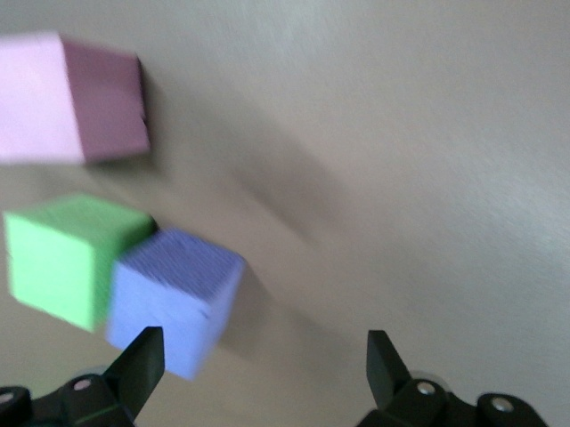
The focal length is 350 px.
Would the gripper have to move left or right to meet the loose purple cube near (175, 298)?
Easy: left.
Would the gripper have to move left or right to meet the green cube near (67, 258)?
Easy: left.
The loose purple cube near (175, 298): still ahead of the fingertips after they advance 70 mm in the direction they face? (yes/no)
no
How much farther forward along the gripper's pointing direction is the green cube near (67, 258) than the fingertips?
I'd say 0.04 m.
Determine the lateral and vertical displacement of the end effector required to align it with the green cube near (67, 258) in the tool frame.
It's 0.12 m left and 0.03 m up in the gripper's frame.
